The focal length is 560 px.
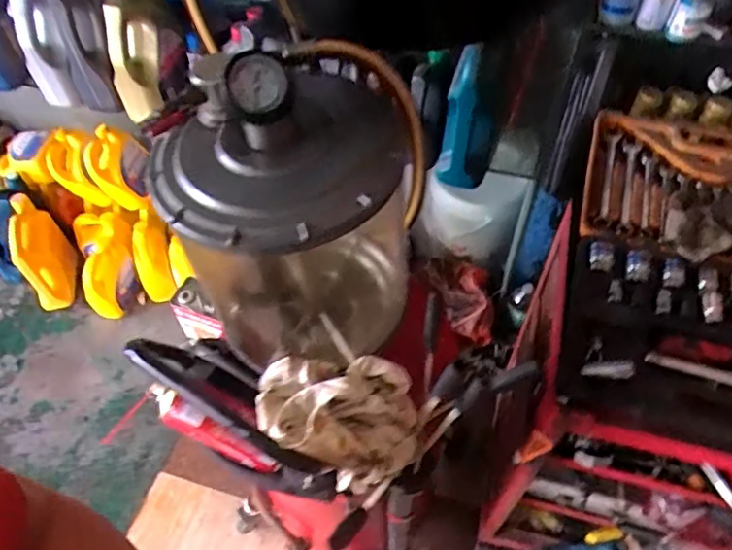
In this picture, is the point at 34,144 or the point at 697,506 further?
the point at 34,144

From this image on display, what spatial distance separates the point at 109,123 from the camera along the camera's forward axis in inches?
58.35

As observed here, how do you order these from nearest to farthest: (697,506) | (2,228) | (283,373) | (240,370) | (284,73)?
(284,73) → (283,373) → (240,370) → (697,506) → (2,228)

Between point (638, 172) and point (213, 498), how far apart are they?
48.60 inches

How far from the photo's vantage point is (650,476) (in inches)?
35.87

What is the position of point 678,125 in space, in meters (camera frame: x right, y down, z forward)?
(0.617, -0.295, 1.102)

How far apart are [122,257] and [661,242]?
4.597ft

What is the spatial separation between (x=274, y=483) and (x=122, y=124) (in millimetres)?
1123

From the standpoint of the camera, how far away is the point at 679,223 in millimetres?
886

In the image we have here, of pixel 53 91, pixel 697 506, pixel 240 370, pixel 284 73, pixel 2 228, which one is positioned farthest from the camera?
pixel 2 228

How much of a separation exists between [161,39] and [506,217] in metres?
1.047

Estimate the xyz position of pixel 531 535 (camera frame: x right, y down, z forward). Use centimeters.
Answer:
(37.9, 59.6, 127.5)

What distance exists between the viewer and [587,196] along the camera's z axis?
0.963 metres

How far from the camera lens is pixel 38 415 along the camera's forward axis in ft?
5.149

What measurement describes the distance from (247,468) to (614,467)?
60.1 centimetres

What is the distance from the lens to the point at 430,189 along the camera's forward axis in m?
1.723

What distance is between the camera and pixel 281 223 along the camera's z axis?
46.4 cm

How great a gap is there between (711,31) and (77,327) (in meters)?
1.719

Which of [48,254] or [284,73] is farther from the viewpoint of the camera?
[48,254]

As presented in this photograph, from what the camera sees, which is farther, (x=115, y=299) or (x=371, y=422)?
(x=115, y=299)

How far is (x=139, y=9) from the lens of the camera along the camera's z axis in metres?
1.023

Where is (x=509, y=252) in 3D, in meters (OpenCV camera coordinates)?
(0.452, -0.072, 1.760)

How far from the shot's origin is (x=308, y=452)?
565mm
